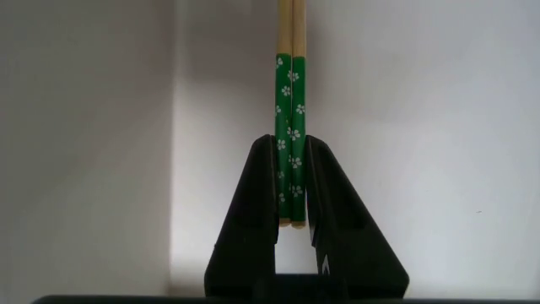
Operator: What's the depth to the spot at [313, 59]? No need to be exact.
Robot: 0.18m
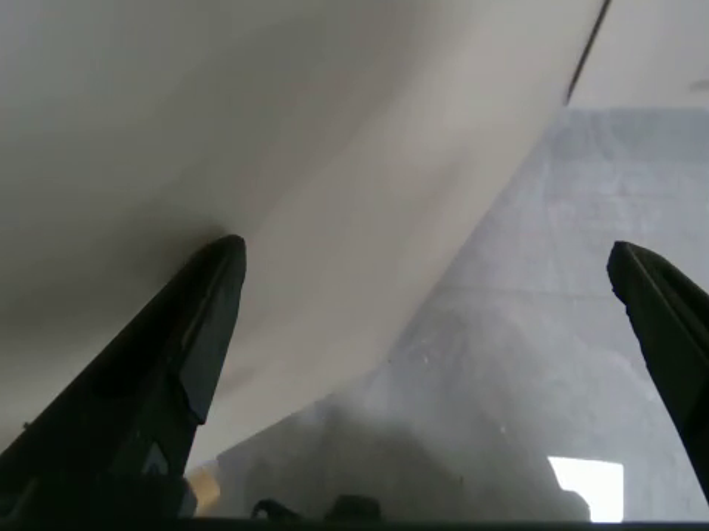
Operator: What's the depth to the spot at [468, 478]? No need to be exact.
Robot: 0.65m
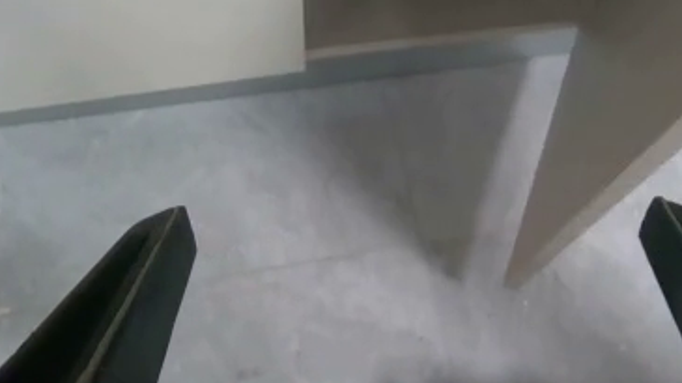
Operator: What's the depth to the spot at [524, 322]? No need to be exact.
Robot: 0.76m
